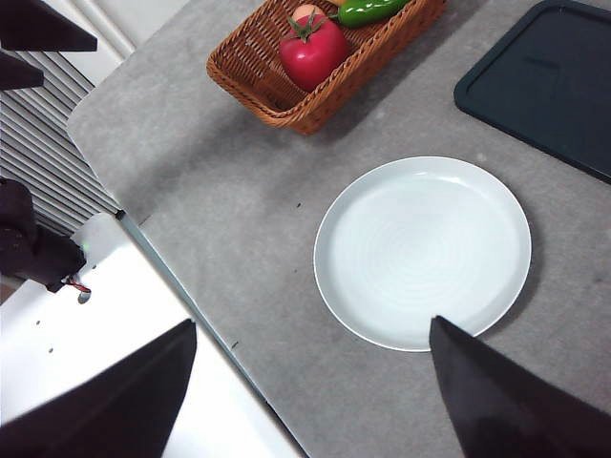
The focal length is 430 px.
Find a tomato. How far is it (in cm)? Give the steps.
Pixel: (317, 47)
Opposite edges: (286, 70), (332, 23)
Size in pixels = sqrt((332 - 286)^2 + (70 - 23)^2) = 66 px
True size ≈ 7.0 cm
Distance = focal length * true size / size in pixels = 430 * 7.0 / 66 = 45.6 cm
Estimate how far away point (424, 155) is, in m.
0.435
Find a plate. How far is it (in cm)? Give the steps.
Pixel: (425, 239)
Opposite edges: (318, 286), (525, 218)
Size in pixels = sqrt((525 - 318)^2 + (286 - 218)^2) = 218 px
True size ≈ 18.4 cm
Distance = focal length * true size / size in pixels = 430 * 18.4 / 218 = 36.3 cm
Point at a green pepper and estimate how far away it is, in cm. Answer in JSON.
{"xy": [355, 16], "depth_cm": 52.0}
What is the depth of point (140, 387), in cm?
9.0
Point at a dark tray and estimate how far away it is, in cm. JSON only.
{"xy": [539, 86], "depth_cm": 41.7}
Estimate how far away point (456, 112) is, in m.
0.444
